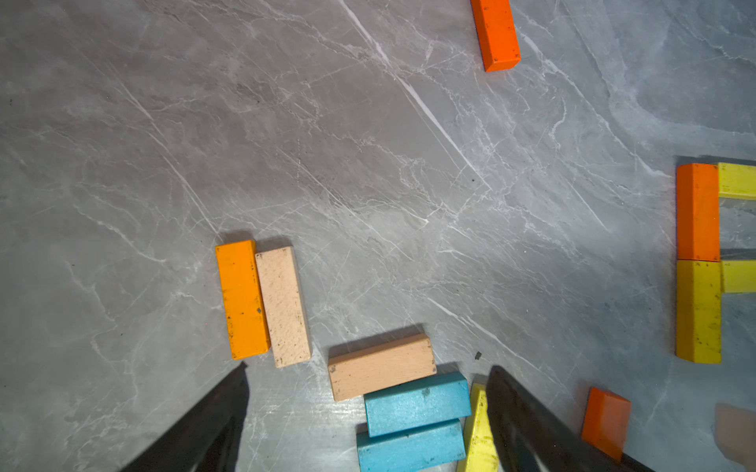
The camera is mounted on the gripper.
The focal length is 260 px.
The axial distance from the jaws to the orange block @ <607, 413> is 8.1 centimeters.
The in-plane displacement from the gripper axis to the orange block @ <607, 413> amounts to 21.5 centimeters to the right and 15.7 centimeters down.
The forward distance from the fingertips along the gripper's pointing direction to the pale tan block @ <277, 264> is 12.0 centimeters.
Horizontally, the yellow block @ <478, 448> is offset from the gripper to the right.
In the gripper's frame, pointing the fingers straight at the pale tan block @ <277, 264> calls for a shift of 7.6 centimeters to the left and 3.2 centimeters down.
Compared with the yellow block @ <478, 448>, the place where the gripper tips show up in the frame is higher.
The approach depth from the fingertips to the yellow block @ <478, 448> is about 6.1 centimeters.
